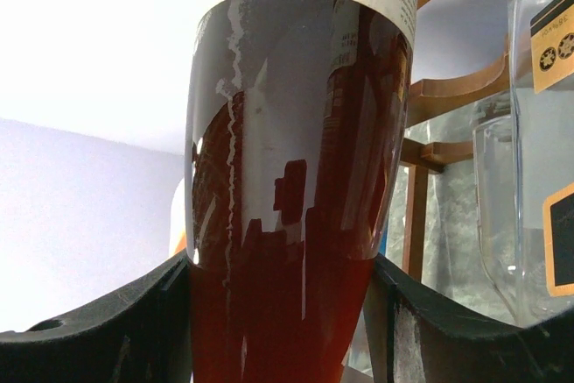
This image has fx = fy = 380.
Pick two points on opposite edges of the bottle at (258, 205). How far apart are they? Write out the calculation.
True size ~ 5.9 cm
Edges: (188, 199), (384, 217)
Size in the image = sqrt((384 - 188)**2 + (217 - 199)**2) = 197 px
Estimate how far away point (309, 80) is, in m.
0.100
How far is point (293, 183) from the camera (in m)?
0.102
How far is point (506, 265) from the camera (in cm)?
29.3
